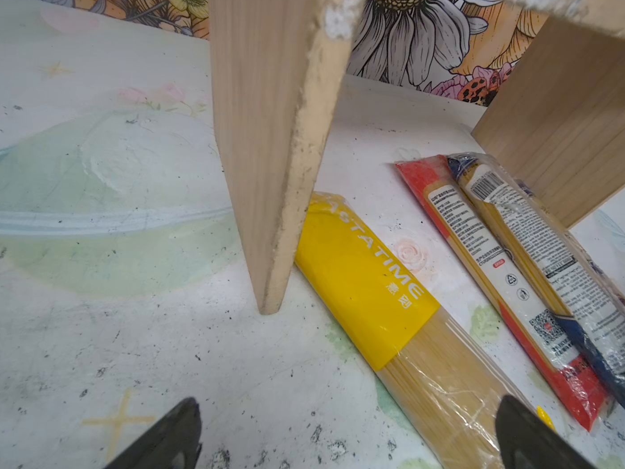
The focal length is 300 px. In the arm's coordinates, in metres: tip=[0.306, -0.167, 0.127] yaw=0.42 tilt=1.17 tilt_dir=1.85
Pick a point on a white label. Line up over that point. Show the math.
White label: at (496, 264)
Going straight down, the gripper lands at: (290, 460)
Offset right in the image ≈ 0.175 m
Offset up in the image ≈ 0.147 m
Image right, in the arm's axes = (cos(yaw), sin(yaw)) = (cos(0.42), sin(0.42)) = (0.913, 0.408)
Image up, in the arm's axes = (-sin(yaw), cos(yaw)) = (-0.408, 0.913)
Move = offset right * image right + offset up * image up = 0.175 * (0.913, 0.408) + 0.147 * (-0.408, 0.913) = (0.100, 0.206) m
Goal = tip + move = (0.306, -0.167) + (0.100, 0.206) = (0.406, 0.039) m
Distance to move = sqrt(0.100^2 + 0.206^2) = 0.229 m
Lined up before moving (within 0.02 m)? 0.229 >= 0.02, so no
